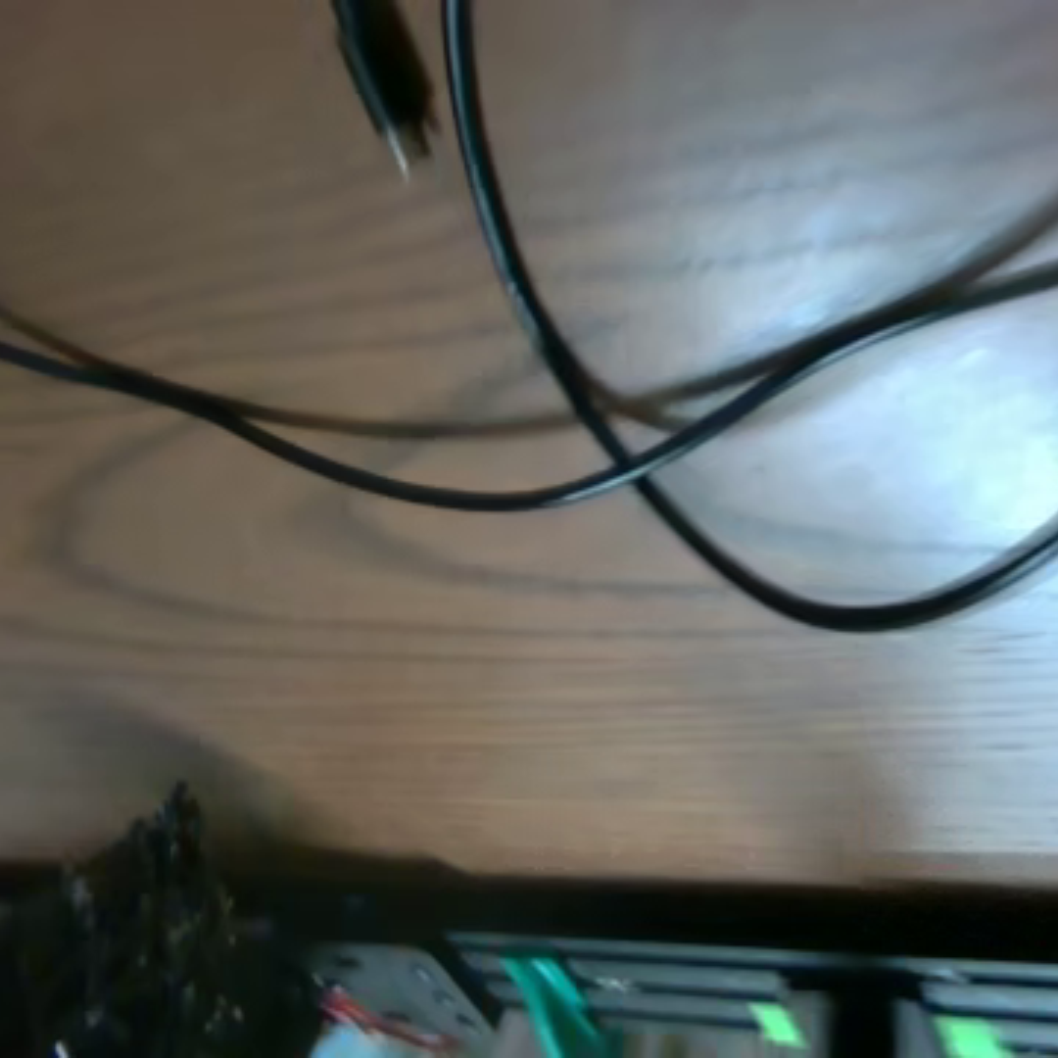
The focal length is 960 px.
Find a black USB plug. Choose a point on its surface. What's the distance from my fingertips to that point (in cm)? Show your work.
Where the fingertips would meet: at (658, 875), depth ≈ 9.5 cm
Black USB plug: at (380, 69), depth ≈ 17.5 cm
Forward = object depth − fingertip depth = 17.5 − 9.5 = 8.0 cm
Right of the fingertips ≈ -5.1 cm
Down from the fingertips ≈ -11.9 cm
Straight-line distance = √(forward² + right² + down²) = √(8.0² + (-5.1)² + (-11.9)²) = 15.2 cm
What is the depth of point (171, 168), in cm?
20.2
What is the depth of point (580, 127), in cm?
17.5
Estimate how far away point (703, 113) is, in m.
0.17
